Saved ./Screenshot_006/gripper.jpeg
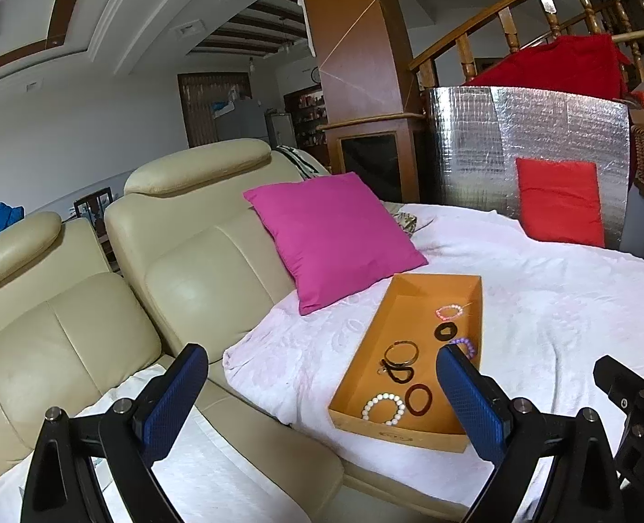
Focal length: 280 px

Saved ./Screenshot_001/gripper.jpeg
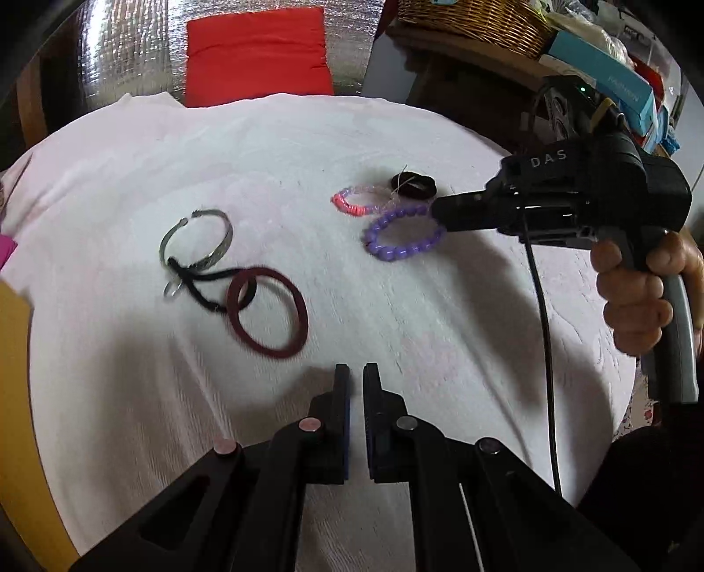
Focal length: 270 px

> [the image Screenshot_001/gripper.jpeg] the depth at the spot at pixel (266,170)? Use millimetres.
236
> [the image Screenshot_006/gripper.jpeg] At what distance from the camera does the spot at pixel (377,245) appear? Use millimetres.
721
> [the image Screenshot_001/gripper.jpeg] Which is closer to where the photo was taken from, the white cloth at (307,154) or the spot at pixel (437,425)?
spot at pixel (437,425)
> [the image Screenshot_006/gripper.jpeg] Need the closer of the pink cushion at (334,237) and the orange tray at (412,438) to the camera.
orange tray
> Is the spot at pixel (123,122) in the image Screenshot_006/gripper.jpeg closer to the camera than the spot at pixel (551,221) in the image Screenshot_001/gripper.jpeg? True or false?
false
